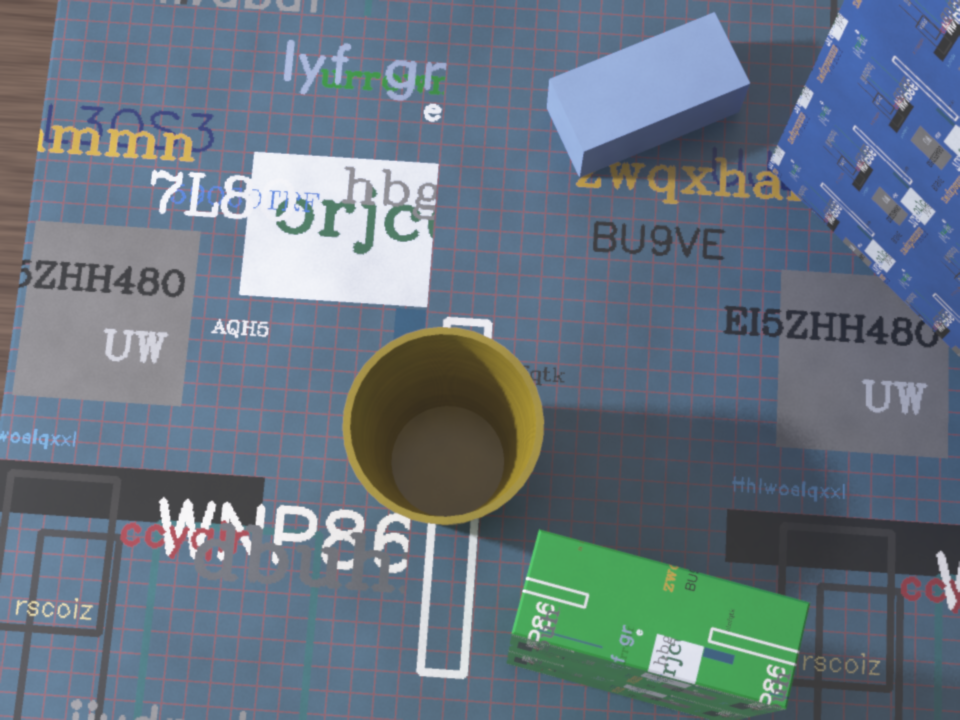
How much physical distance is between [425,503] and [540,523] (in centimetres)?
5.1

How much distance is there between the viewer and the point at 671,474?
76.1cm

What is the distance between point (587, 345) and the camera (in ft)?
2.543

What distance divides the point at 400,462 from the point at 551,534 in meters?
0.180

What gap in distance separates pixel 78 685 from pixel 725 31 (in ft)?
1.376

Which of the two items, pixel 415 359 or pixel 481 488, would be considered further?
pixel 481 488

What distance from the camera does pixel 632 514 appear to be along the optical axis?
0.757 meters

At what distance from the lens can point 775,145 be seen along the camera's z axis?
79.7 cm

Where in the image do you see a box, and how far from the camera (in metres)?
(656, 631), 0.582 metres

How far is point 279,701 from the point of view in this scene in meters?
0.739

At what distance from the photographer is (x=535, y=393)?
681 mm

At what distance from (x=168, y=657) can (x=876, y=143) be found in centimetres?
36.8

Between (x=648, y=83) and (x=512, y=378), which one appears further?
(x=648, y=83)

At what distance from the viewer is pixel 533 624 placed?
58.3 centimetres

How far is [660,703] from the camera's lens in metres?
0.721

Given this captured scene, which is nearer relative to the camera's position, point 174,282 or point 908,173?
point 908,173

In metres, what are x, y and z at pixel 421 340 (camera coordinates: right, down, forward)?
(-0.024, -0.008, 0.690)

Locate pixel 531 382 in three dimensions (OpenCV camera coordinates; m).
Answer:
(0.020, 0.009, 0.682)
